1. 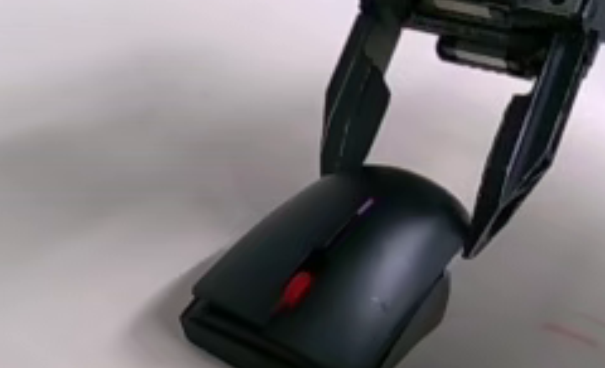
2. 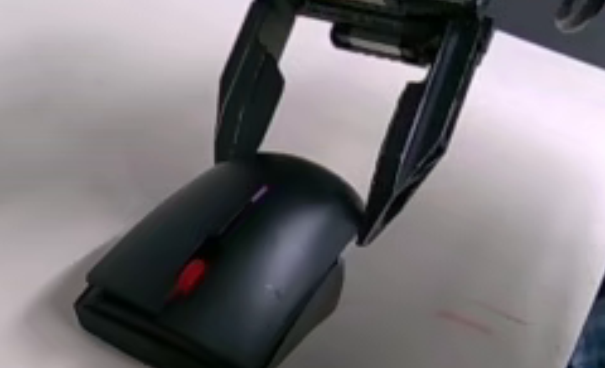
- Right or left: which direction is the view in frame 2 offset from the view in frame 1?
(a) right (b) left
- a
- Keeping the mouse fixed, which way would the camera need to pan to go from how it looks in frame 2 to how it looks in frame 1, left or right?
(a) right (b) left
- b
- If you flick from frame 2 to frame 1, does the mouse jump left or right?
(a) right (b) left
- a
